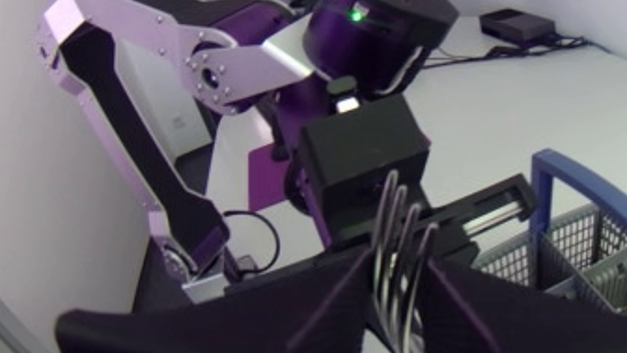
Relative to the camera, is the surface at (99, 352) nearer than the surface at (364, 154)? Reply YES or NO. YES.
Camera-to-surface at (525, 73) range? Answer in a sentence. The camera is 86.5 cm from the surface at (525, 73).
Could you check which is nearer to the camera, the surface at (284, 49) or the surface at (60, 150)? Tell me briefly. Should be the surface at (284, 49).
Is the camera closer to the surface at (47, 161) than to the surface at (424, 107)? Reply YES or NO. NO.
